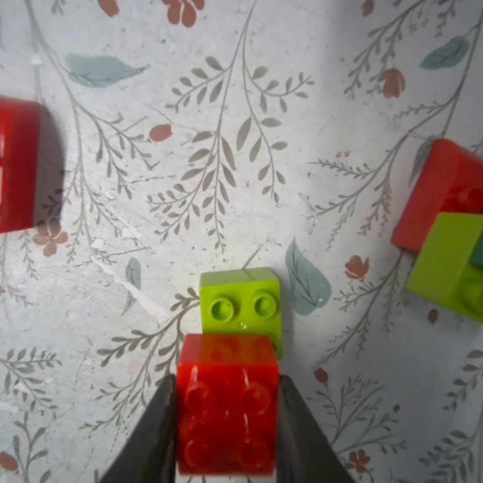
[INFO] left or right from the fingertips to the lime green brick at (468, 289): Right.
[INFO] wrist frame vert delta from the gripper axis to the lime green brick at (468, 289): Up by 3 cm.
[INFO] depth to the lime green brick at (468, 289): 9 cm.
